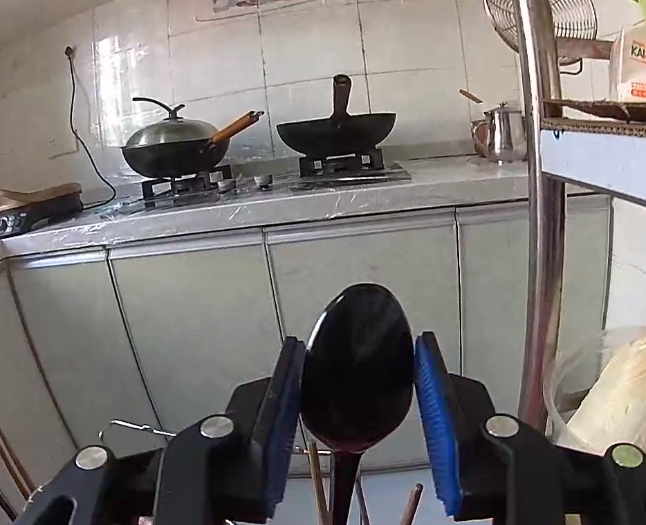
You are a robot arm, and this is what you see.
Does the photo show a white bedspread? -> no
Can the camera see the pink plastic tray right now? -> no
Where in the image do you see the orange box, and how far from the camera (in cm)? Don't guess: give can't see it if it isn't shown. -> can't see it
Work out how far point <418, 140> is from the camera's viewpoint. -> 133.2 cm or so.
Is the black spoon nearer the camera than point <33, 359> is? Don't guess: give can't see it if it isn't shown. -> yes
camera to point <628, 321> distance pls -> About 77.3 cm.
